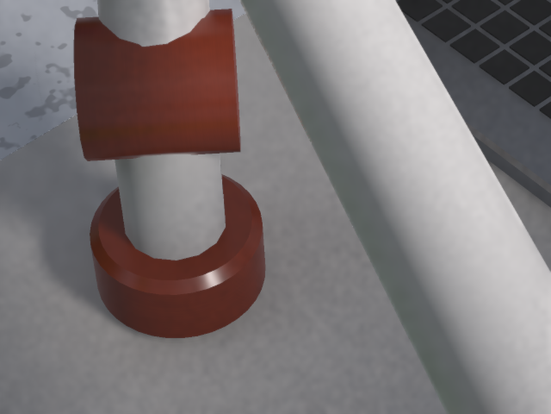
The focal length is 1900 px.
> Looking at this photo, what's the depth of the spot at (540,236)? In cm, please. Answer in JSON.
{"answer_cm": 80.1}
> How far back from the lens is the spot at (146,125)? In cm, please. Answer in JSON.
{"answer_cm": 69.1}
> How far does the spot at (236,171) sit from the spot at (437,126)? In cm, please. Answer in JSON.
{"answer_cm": 32.4}
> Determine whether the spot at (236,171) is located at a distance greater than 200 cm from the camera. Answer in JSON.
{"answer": false}
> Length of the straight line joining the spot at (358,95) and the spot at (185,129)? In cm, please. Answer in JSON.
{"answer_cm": 17.7}
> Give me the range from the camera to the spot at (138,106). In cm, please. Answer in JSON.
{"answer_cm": 68.7}
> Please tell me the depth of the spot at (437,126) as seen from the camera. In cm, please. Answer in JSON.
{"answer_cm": 51.6}
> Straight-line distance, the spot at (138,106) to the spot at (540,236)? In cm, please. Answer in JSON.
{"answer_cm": 20.3}
